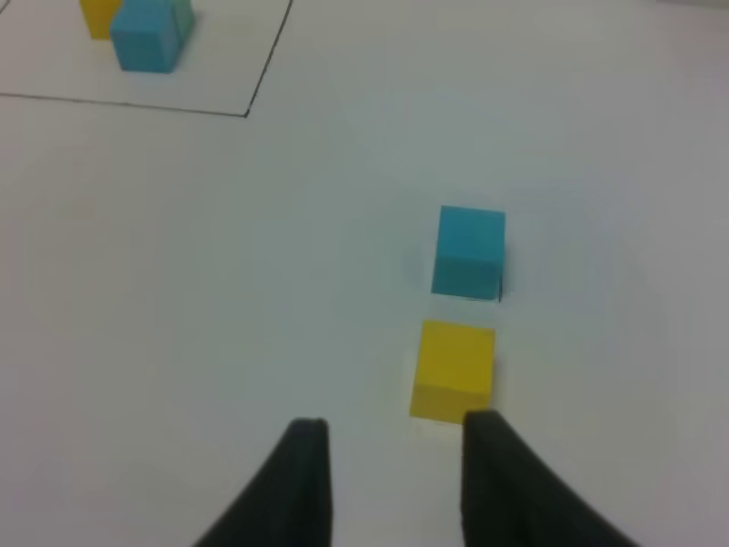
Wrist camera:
Operator: From the camera's view, the space between the sky-blue cube at (145, 37) and the sky-blue block at (472, 234) lies on which side of the sky-blue block at (472, 234), left or right?
Robot: left
Operator: A time-of-flight sensor at the camera times light round trips. Which gives the longer round trip: the sky-blue cube at (145, 37) or the yellow block at (453, 376)?
Robot: the sky-blue cube
Operator: If a curtain were drawn across the photo starting from the right edge, would the sky-blue cube at (145, 37) be hidden before the centre is?
Robot: no
Operator: A laser rangefinder at the camera fires one pulse that strikes both the sky-blue cube at (145, 37) and the yellow block at (453, 376). Does the reflection off the sky-blue cube at (145, 37) come back earlier?
Robot: no
Operator: If y increases upward from the bottom of the image, is the y of the yellow block at (453, 376) minus the y of the sky-blue block at (472, 234) positive or negative?
Robot: negative
